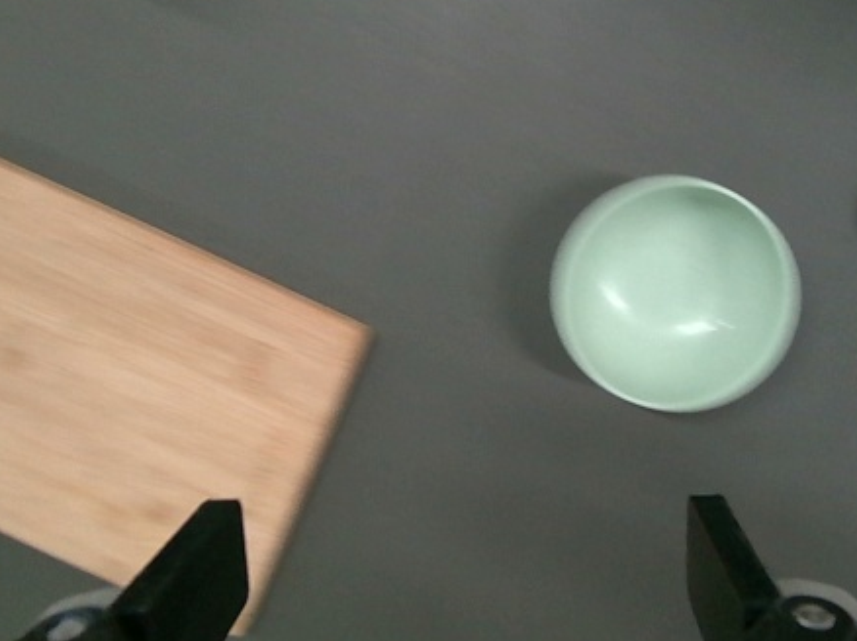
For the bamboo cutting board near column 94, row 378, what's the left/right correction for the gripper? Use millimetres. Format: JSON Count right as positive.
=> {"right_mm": -273}
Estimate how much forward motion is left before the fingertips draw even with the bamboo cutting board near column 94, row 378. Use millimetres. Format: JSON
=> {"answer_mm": 338}
